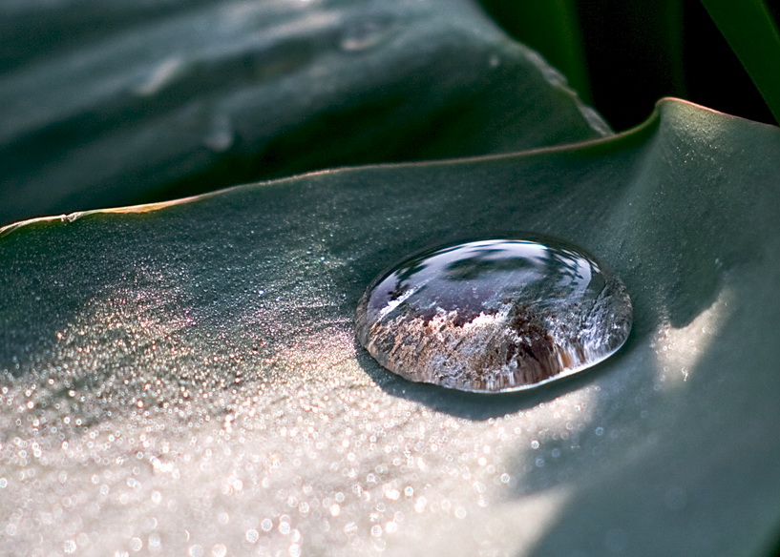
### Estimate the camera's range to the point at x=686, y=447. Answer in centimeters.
3.2 centimeters

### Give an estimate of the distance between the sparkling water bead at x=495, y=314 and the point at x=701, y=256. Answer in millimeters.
8 millimeters

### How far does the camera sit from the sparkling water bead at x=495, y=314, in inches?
1.6 inches

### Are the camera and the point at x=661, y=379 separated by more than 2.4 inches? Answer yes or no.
no

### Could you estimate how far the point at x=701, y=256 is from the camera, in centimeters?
3.9 centimeters

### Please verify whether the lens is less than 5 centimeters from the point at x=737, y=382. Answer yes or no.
yes

